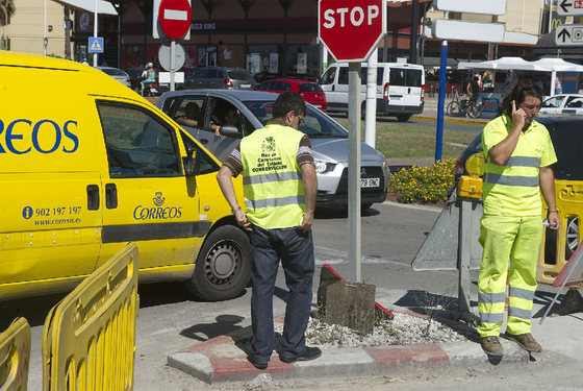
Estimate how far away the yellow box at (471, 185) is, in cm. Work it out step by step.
Edges: (458, 187), (482, 187)
Physical size ≈ 17.8 cm
Apparent size = 482 − 458 = 24 px
Focal length ≈ 910 px
Depth = focal length × physical size / apparent size = 910 × 17.8 / 24 = 674.9 cm
